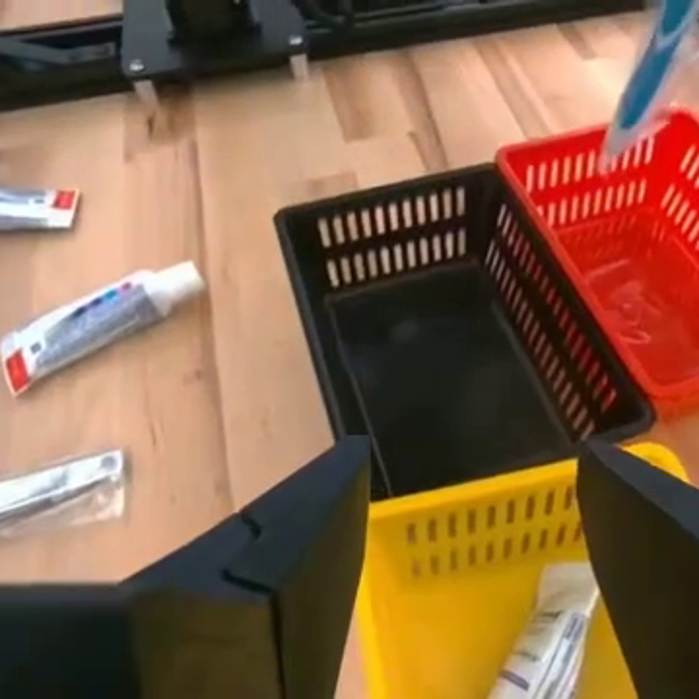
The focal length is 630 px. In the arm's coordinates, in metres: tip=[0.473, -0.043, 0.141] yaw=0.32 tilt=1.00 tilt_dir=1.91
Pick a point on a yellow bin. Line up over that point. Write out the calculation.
Yellow bin: at (490, 581)
Spot straight below the gripper: (468, 649)
Gap right in the image: about 0.009 m
Gap up in the image: about 0.024 m
Image right, in the arm's axes = (cos(yaw), sin(yaw)) = (cos(0.32), sin(0.32)) = (0.949, 0.315)
Image up, in the arm's axes = (-sin(yaw), cos(yaw)) = (-0.315, 0.949)
Move = gap right * image right + gap up * image up = 0.009 * (0.949, 0.315) + 0.024 * (-0.315, 0.949) = (0.001, 0.026) m
New position = tip + move = (0.473, -0.043) + (0.001, 0.026) = (0.474, -0.017) m
Distance to move = sqrt(0.001^2 + 0.026^2) = 0.026 m
Already lined up (within 0.02 m)? 0.026 >= 0.02, so no
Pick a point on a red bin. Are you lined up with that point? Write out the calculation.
Red bin: at (696, 253)
Spot straight below the gripper: (468, 649)
Gap right in the image: about 0.127 m
Gap up in the image: about 0.193 m
Image right, in the arm's axes = (cos(yaw), sin(yaw)) = (cos(0.32), sin(0.32)) = (0.949, 0.315)
Image up, in the arm's axes = (-sin(yaw), cos(yaw)) = (-0.315, 0.949)
Move = gap right * image right + gap up * image up = 0.127 * (0.949, 0.315) + 0.193 * (-0.315, 0.949) = (0.060, 0.223) m
New position = tip + move = (0.473, -0.043) + (0.060, 0.223) = (0.533, 0.180) m
Distance to move = sqrt(0.060^2 + 0.223^2) = 0.231 m
Lined up (within 0.02 m)? 0.231 >= 0.02, so no
